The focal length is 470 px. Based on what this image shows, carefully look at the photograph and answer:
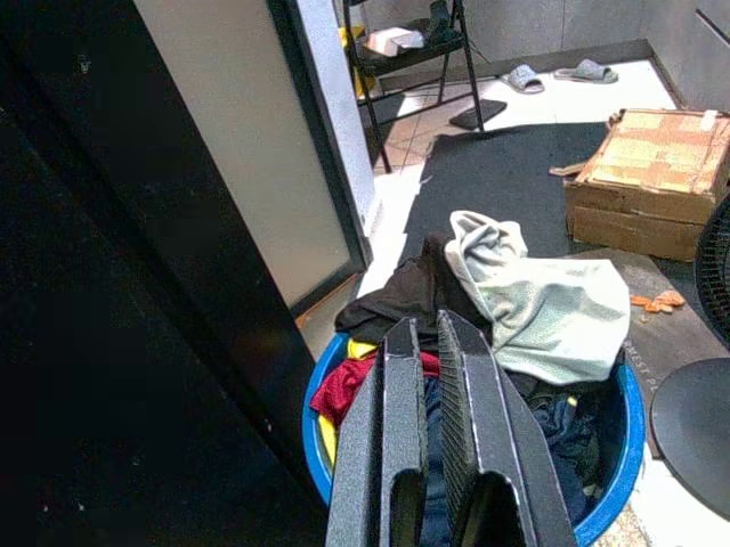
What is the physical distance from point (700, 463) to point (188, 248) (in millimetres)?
938

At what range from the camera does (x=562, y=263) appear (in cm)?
46.6

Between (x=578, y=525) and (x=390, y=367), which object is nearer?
(x=390, y=367)

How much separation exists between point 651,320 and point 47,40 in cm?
118.2

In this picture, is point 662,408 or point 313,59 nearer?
point 662,408

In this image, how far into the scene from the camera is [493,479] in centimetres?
6.7

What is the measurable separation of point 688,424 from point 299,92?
106.9cm

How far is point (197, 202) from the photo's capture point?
1.200 ft

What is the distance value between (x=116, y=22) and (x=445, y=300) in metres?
0.37

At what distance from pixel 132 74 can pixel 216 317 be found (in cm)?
18.7

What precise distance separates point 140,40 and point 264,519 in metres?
0.40

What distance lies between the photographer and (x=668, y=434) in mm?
872

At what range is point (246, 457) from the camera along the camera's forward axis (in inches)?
15.60

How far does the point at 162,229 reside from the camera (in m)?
0.33

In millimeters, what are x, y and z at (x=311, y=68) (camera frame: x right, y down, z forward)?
(-130, -481, 1090)

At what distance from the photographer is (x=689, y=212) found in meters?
1.07

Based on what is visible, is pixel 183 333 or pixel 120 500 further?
pixel 183 333

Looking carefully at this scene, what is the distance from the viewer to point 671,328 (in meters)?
1.04

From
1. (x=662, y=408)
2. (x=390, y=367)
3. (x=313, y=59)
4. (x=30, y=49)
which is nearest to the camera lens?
(x=390, y=367)

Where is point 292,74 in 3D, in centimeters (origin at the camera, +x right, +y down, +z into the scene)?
(-17.2, -45.9, 107.0)

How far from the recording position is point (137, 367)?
28.7 centimetres

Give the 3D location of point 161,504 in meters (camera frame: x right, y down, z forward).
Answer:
(-0.135, 0.151, 0.304)

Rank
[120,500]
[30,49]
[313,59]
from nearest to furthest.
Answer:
[30,49]
[120,500]
[313,59]
